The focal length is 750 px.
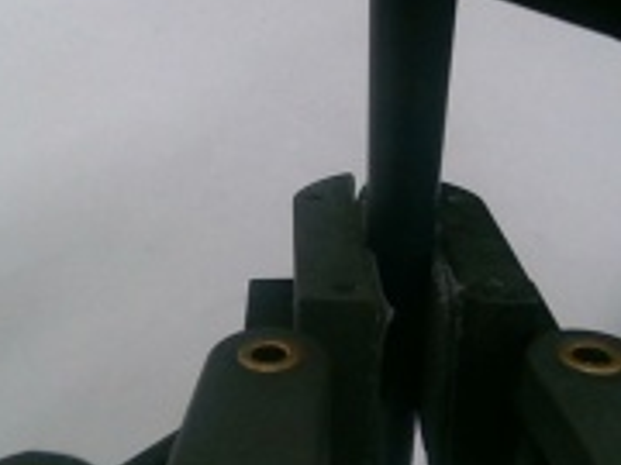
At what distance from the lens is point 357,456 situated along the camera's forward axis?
0.083 metres

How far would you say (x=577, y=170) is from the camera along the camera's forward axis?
0.320m

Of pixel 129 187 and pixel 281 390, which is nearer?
pixel 281 390

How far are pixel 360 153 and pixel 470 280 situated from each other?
0.225 metres

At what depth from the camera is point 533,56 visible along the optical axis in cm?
40.1

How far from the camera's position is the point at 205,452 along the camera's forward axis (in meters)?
0.061

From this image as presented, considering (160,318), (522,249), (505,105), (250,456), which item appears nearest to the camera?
(250,456)

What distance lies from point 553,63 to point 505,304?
1.144ft

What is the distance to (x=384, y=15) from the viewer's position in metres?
0.076

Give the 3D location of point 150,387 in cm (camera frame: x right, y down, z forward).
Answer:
(-4.3, 4.1, 20.0)

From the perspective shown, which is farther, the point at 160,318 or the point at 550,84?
the point at 550,84

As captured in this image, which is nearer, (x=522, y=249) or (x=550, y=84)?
(x=522, y=249)

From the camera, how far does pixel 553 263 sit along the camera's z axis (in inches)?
10.63

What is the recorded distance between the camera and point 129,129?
0.959ft

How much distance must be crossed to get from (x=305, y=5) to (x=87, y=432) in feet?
0.929

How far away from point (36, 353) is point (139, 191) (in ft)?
0.258

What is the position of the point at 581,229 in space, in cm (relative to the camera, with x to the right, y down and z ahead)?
(10.4, -0.1, 28.8)

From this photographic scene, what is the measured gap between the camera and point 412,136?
82mm

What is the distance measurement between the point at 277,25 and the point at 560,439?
1.113ft

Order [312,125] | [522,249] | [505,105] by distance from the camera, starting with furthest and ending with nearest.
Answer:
[505,105] → [312,125] → [522,249]

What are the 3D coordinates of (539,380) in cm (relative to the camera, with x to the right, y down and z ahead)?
(2.2, 1.4, 7.2)

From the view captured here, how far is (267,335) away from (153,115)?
240 mm

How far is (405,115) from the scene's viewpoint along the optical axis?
0.080m
